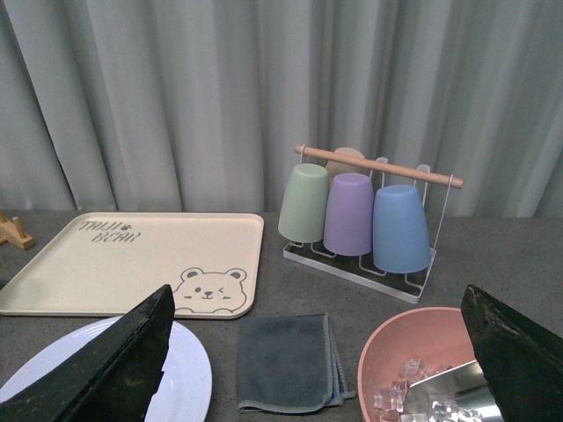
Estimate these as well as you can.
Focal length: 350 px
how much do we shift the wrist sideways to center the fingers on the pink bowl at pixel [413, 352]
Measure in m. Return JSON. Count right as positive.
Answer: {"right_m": 0.135}
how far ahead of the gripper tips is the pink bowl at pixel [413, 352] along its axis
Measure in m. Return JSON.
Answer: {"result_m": 0.179}
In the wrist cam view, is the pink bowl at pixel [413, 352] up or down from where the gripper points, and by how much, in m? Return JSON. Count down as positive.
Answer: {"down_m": 0.249}
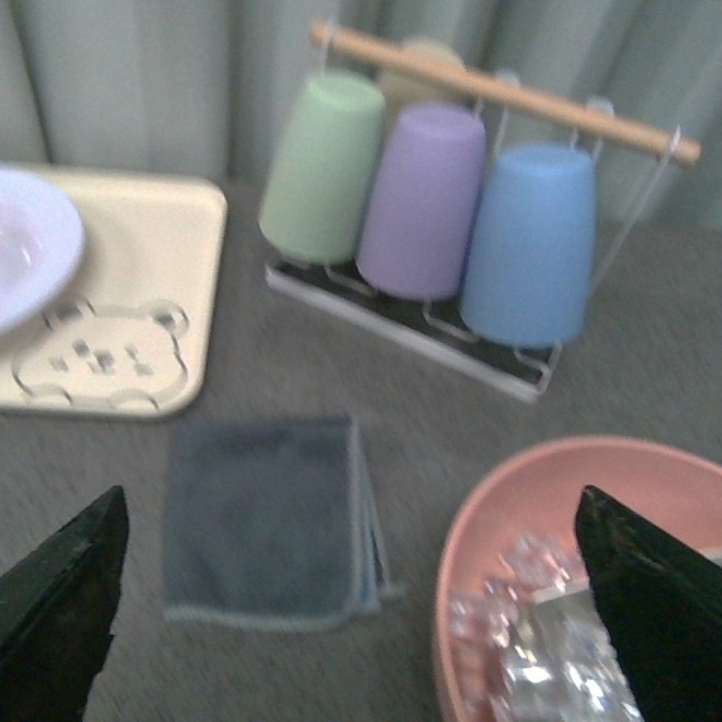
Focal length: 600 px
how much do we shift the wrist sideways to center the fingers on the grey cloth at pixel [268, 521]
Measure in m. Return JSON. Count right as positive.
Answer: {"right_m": -0.023}
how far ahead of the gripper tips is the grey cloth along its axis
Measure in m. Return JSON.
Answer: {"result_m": 0.179}
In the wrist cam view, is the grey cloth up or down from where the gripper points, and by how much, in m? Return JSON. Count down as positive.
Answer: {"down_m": 0.179}
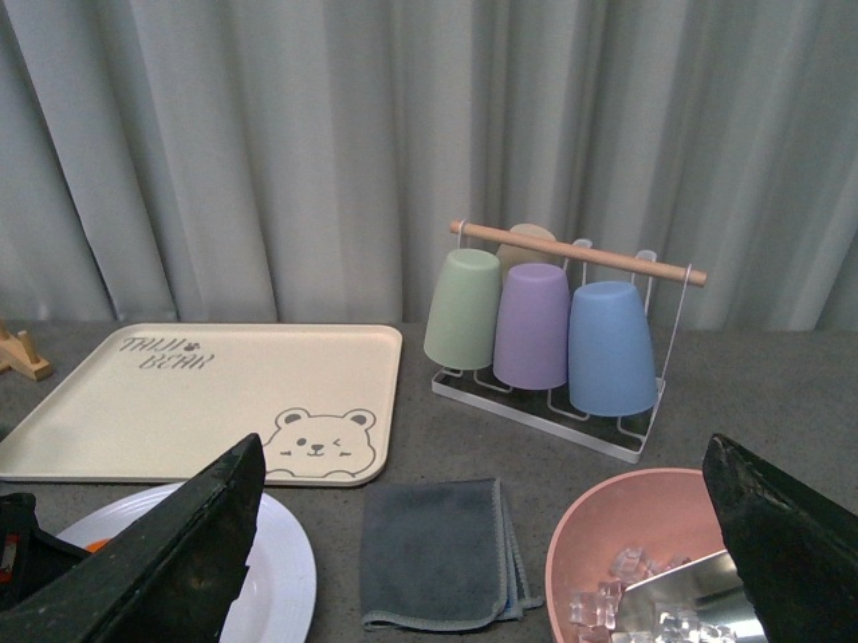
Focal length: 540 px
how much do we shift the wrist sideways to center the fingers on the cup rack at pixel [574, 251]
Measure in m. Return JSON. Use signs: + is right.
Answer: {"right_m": 0.130}
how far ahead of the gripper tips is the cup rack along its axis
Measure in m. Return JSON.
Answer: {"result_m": 0.408}
